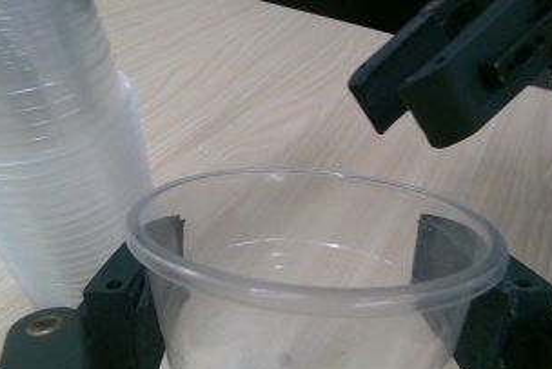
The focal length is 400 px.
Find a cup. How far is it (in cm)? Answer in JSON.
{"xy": [311, 333], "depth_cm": 5.9}
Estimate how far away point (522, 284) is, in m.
0.072
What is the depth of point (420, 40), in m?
0.138
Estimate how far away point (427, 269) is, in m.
0.099
